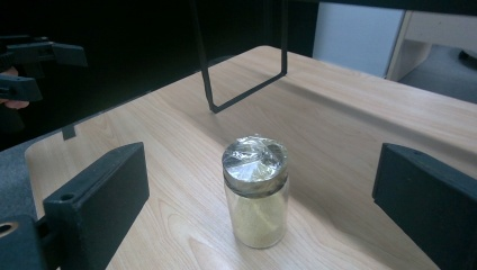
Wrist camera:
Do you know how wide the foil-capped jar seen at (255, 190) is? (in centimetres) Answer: About 6.4 centimetres.
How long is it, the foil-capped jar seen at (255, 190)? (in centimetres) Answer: About 13.6 centimetres.
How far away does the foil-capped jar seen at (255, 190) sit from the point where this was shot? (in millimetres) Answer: About 239 millimetres.
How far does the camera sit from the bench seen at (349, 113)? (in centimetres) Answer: About 49.1 centimetres.
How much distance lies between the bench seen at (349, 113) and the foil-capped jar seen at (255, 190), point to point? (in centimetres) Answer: About 34.0 centimetres.
